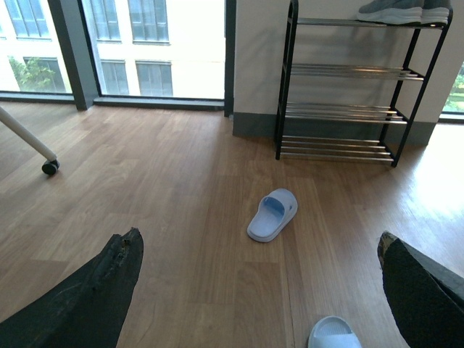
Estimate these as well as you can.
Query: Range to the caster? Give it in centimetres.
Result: 107.2 cm
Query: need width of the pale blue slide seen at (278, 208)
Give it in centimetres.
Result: 10.3 cm
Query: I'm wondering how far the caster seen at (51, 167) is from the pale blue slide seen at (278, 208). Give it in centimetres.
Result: 84.9 cm
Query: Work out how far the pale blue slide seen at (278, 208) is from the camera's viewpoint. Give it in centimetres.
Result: 86.5 cm
